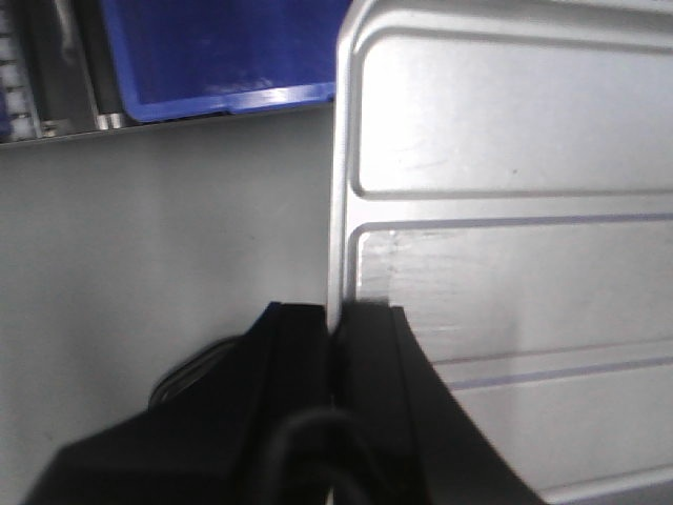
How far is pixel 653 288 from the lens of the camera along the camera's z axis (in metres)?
0.16

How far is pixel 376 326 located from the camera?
10.4 cm

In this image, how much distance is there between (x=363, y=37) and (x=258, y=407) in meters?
0.09

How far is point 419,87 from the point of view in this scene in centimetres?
12.5

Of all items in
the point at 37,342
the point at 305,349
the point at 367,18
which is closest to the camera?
the point at 305,349

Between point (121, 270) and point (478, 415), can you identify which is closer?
point (478, 415)

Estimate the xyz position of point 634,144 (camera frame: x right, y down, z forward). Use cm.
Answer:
(8.4, -2.3, 14.1)

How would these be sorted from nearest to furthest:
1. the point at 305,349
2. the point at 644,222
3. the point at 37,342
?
the point at 305,349, the point at 644,222, the point at 37,342

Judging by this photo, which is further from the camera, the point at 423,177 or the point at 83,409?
the point at 83,409

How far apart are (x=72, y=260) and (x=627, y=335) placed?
916 millimetres

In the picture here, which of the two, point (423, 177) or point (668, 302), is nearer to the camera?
point (423, 177)

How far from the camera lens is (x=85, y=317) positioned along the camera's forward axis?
0.91 m

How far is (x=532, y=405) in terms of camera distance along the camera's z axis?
0.16 meters

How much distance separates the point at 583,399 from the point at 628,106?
88 mm

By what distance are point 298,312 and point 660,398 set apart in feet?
0.45

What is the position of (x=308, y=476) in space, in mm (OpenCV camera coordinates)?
(-2, 34, 72)

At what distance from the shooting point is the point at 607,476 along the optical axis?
0.17 meters

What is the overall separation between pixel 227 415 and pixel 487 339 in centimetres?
9.6

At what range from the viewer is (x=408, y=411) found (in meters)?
0.08

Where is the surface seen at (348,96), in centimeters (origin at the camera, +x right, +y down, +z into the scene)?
(0.6, -3.1, 12.3)

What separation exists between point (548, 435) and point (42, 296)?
3.047 ft

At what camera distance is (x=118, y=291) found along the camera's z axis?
916mm

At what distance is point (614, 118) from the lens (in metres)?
0.14
